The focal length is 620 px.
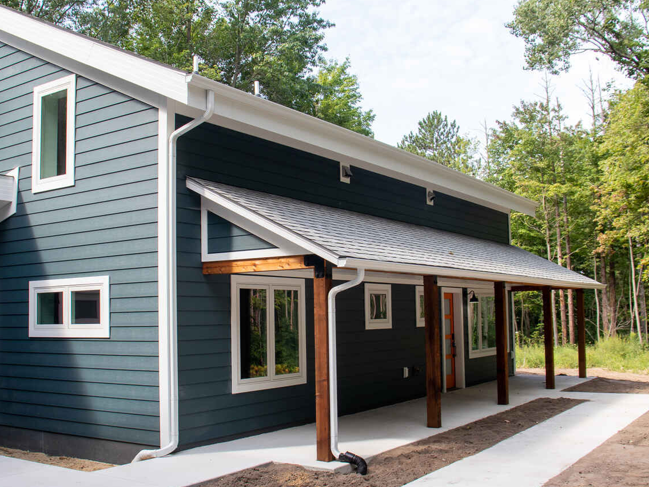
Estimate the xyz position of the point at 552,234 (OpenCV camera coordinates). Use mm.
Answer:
(9752, -383, 26874)

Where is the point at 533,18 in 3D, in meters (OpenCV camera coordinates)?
(7.57, -8.16, 22.93)

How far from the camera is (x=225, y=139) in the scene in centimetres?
763

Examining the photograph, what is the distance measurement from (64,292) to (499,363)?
681 cm

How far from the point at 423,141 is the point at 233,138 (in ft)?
103

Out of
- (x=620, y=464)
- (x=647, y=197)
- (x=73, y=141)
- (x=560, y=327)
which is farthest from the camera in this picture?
(x=560, y=327)

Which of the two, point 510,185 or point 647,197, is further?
point 510,185

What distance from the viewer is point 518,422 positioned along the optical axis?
887cm

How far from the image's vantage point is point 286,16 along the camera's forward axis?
25279 millimetres

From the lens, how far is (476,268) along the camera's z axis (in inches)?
366

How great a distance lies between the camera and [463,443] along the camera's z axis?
737 centimetres

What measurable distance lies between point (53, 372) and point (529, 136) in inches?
881

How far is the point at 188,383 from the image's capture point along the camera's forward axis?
664 centimetres

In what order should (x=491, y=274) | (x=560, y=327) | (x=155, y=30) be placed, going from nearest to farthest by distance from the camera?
(x=491, y=274) < (x=155, y=30) < (x=560, y=327)

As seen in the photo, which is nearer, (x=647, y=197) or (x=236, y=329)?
(x=236, y=329)

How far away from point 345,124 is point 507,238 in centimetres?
1373

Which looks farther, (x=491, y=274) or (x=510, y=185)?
(x=510, y=185)

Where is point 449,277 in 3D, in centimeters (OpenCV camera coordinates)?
(168, 46, 840)

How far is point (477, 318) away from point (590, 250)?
14.5 meters

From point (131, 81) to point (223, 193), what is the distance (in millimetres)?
1655

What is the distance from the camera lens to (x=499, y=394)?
1037cm

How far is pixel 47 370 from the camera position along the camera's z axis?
7635 millimetres

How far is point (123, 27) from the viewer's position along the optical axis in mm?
22365
